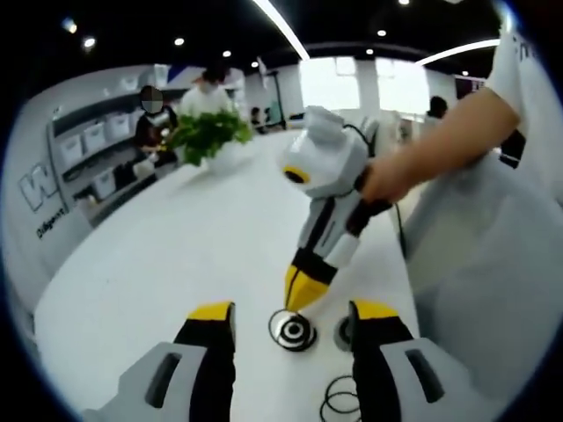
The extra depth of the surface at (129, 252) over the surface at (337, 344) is 198 mm.
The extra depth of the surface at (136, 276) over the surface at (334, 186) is 121 mm.
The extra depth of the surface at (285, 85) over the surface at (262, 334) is 3978 mm.
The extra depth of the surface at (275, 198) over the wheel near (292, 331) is 307 mm.
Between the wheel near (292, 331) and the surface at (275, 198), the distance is 350 mm.
